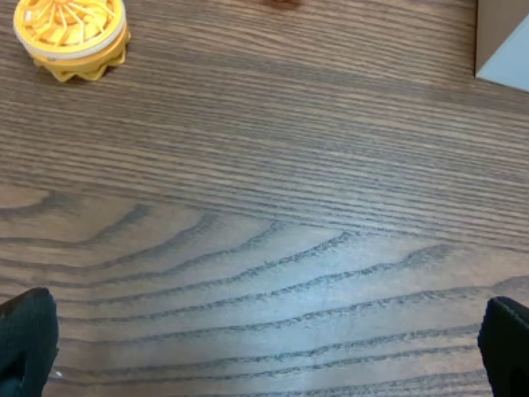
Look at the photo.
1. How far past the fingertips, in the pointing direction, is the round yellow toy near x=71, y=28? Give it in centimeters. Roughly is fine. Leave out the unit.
14
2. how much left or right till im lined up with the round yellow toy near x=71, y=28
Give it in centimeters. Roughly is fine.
left: 9
